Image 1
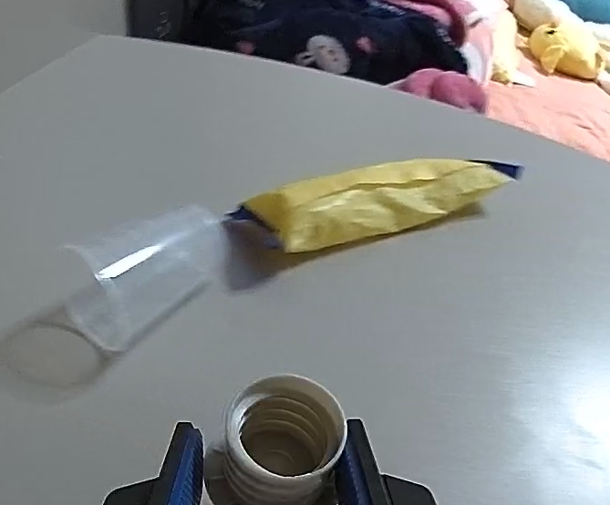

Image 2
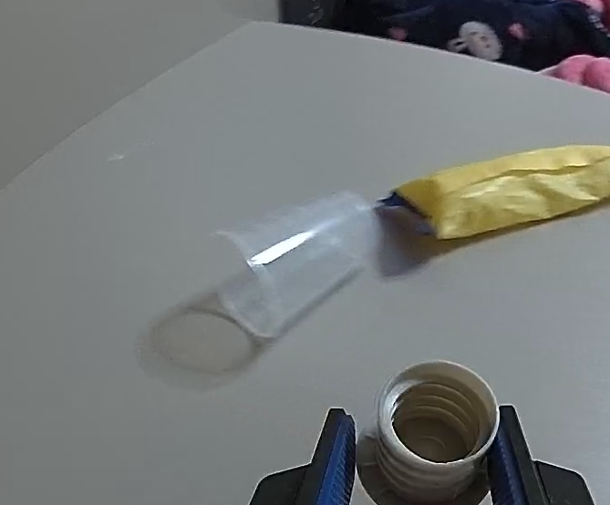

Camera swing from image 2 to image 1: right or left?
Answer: right
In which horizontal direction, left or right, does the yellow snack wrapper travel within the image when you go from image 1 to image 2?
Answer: right
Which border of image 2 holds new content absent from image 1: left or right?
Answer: left
